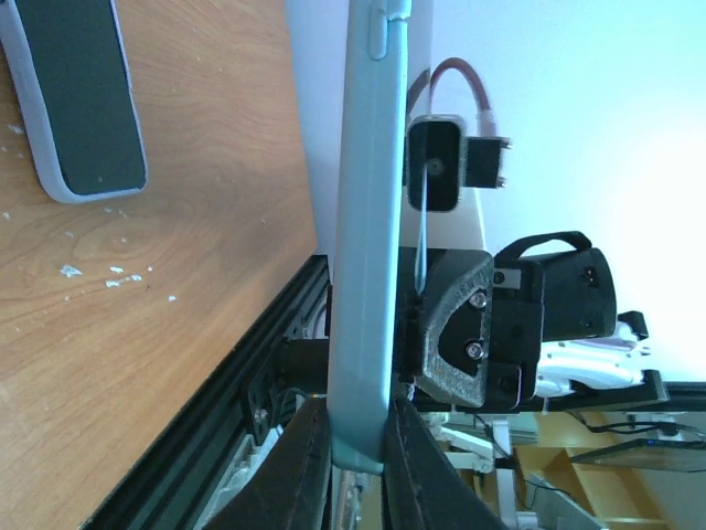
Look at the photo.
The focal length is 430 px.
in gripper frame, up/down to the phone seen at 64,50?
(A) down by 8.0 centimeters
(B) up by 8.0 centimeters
B
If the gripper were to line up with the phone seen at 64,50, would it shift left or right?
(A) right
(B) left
B
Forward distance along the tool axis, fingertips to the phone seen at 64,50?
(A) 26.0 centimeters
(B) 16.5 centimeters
B
